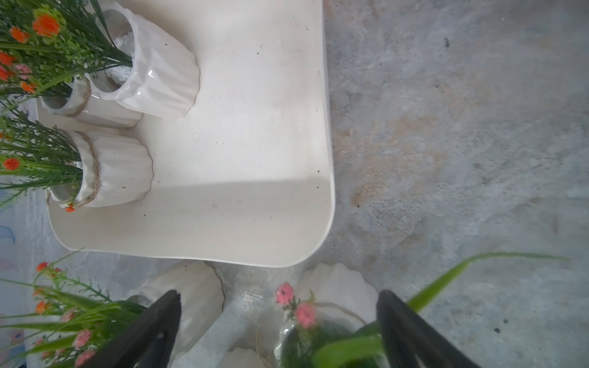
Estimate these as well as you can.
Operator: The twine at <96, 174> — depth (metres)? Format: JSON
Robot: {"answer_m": 0.230}
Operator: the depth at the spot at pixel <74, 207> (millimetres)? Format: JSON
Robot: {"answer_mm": 226}
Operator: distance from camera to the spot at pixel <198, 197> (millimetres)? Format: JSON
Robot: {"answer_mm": 260}
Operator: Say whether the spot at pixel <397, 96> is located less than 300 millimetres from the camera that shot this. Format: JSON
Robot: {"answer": true}
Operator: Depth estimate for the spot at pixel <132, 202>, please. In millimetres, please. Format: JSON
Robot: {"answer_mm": 298}
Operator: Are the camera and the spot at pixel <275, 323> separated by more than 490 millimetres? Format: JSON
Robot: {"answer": false}
